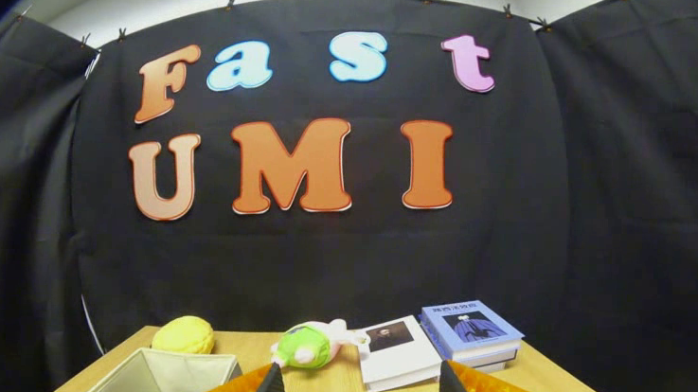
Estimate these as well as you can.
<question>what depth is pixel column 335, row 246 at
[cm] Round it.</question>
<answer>88 cm</answer>
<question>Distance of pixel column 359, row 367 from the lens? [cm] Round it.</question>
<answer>57 cm</answer>
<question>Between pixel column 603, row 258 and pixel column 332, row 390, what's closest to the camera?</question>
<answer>pixel column 332, row 390</answer>
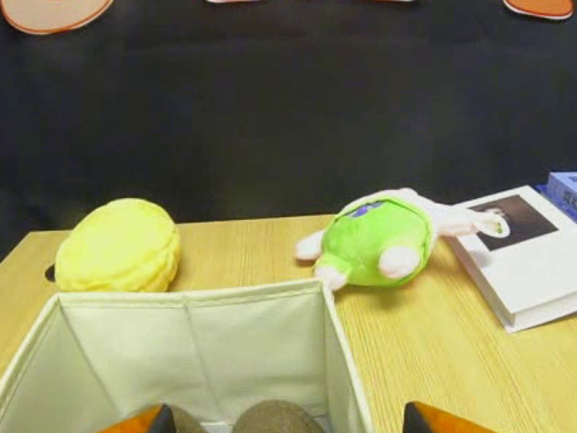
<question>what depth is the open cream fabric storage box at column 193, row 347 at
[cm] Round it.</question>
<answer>28 cm</answer>
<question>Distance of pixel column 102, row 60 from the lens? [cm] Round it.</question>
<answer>66 cm</answer>
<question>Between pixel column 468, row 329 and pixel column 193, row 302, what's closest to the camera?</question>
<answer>pixel column 193, row 302</answer>
